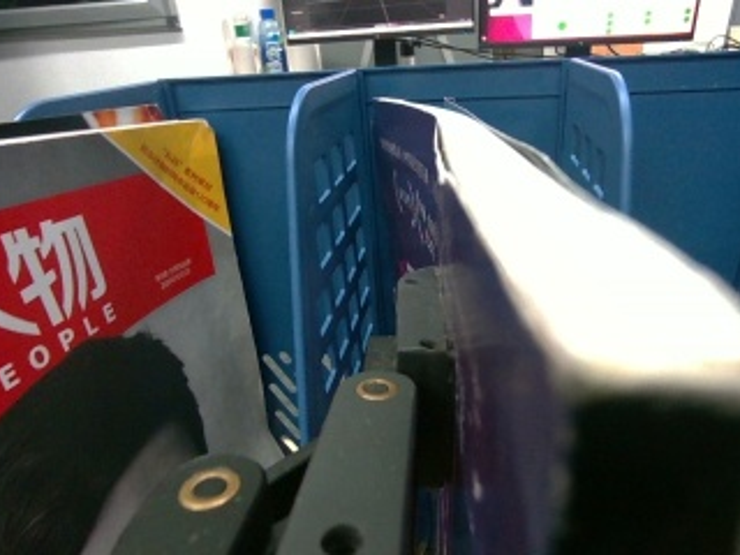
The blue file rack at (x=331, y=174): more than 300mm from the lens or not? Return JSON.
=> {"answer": false}
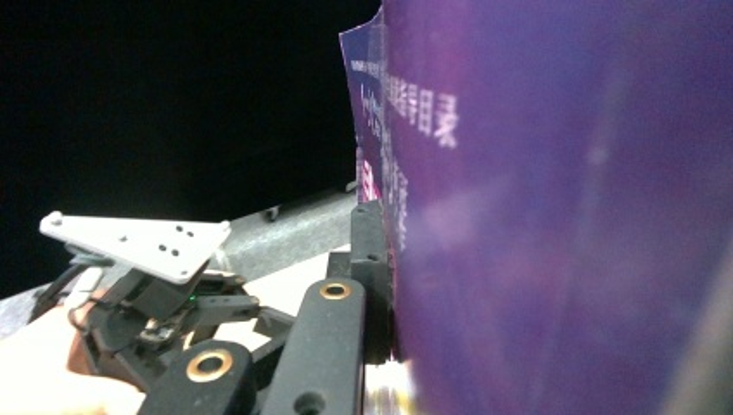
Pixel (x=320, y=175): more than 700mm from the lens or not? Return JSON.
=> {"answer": true}
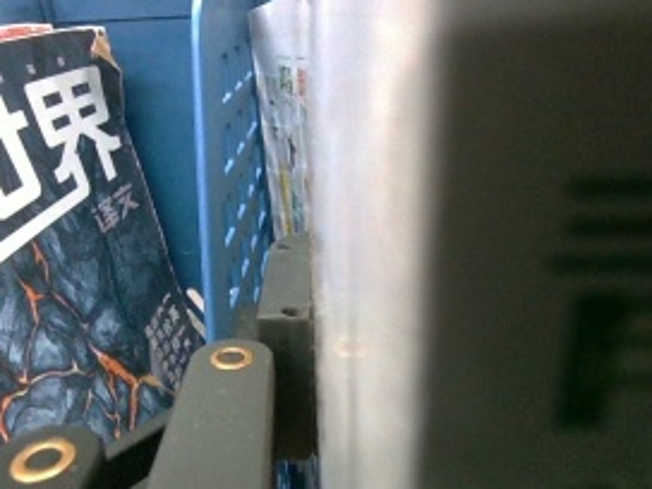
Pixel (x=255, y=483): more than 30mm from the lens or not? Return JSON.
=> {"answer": true}
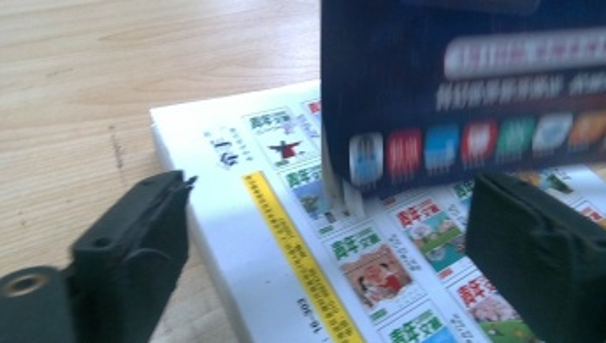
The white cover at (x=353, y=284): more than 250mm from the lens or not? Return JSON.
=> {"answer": false}
